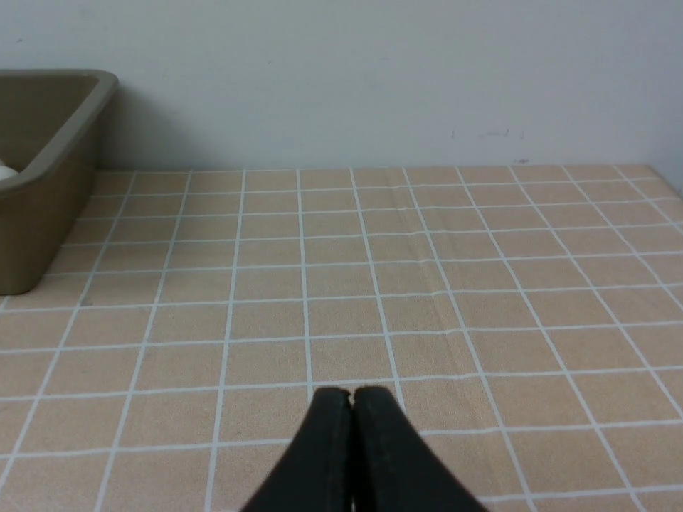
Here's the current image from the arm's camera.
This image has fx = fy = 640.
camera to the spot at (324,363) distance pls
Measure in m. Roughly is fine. Around 0.36 m
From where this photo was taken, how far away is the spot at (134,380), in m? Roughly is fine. Around 0.35 m
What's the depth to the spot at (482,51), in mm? Around 530 mm
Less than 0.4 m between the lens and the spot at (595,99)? No
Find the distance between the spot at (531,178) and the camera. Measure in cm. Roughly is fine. Around 57 cm
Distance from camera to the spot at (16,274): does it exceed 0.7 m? No
